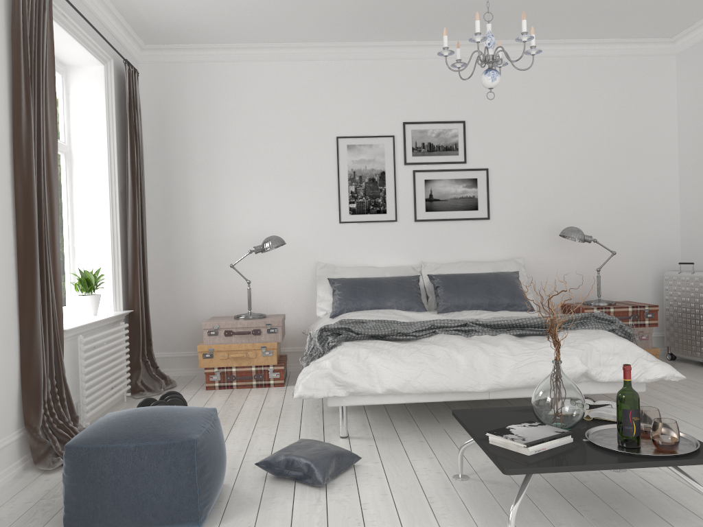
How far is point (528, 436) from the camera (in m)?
2.35
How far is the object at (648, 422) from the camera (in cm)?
238.9
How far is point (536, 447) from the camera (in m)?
2.34
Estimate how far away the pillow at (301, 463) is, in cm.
299.1
